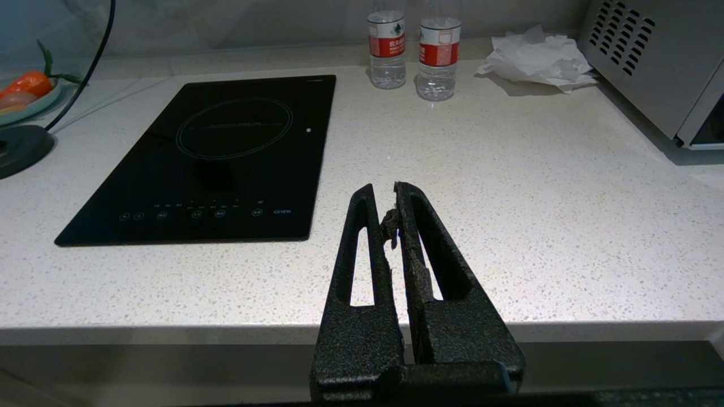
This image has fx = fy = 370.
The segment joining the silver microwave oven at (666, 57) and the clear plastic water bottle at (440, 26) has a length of 11.7 inches.
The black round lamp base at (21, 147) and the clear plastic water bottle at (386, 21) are 23.7 inches apart.
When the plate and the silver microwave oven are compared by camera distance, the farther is the plate.
